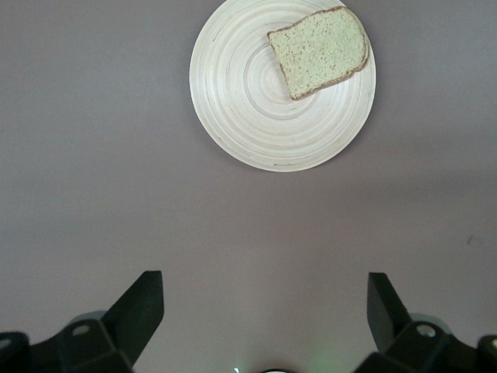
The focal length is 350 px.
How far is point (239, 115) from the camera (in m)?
0.596
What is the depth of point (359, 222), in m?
0.638
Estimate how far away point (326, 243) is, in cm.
64.6
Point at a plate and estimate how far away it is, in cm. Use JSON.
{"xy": [249, 104], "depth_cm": 59.8}
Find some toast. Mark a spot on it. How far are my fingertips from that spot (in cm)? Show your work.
Where the fingertips would meet: pixel (265, 293), depth ≈ 16.4 cm
Toast: pixel (318, 52), depth ≈ 55.3 cm
Ahead = object depth - fingertip depth = 55.3 - 16.4 = 38.9 cm
Right of the fingertips ≈ 6.1 cm
Down from the fingertips ≈ -23.6 cm
Total distance = √(ahead² + right² + down²) = √(38.9² + 6.1² + (-23.6)²) = 45.9 cm
